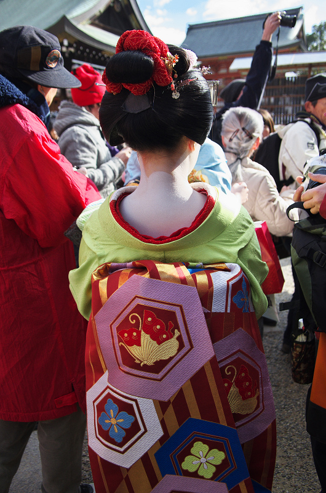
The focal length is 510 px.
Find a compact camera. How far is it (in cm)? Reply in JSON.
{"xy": [284, 20], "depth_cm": 319.4}
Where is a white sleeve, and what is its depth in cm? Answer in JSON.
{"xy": [296, 150], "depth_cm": 286.0}
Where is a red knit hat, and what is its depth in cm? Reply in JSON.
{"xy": [87, 86], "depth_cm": 289.7}
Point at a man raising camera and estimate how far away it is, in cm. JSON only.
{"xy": [252, 79], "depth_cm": 305.0}
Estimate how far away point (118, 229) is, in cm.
155.1
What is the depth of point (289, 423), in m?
2.506
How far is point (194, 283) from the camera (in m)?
1.487
